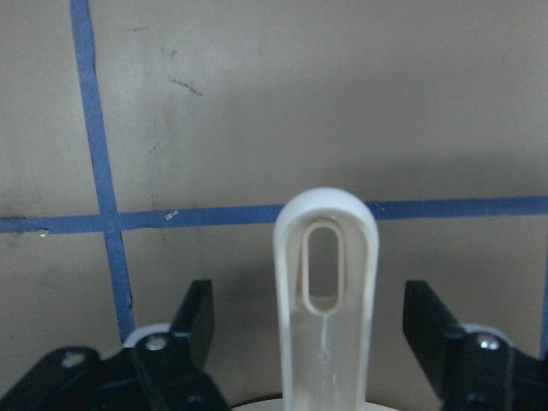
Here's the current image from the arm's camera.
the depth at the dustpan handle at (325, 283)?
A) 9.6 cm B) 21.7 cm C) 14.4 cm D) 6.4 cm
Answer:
B)
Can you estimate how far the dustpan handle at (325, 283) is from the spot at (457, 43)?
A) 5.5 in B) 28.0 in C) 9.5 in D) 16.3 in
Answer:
A)
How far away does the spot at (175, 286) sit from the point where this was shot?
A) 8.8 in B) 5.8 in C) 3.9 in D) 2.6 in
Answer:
A)
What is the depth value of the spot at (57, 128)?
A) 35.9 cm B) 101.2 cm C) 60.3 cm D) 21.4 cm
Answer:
D)
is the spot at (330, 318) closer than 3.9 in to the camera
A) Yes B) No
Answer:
B)
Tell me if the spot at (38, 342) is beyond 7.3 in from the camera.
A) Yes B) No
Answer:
A)
